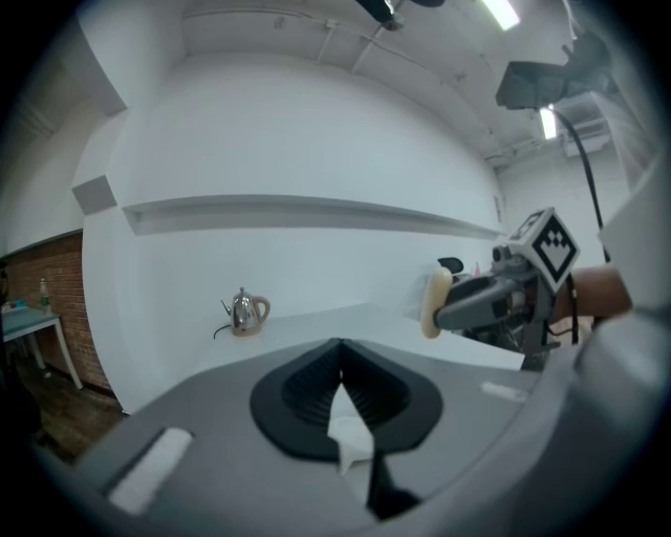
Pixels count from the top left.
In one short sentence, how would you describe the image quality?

The image is a soft, slightly blurry fisheye view with dark corners.

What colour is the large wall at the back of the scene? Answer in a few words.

White

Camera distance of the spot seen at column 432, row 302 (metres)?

Approx. 0.161 metres

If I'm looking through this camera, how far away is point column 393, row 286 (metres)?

Approx. 1.194 metres

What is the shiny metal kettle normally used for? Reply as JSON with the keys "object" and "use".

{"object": "kettle", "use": "heating and pouring water"}

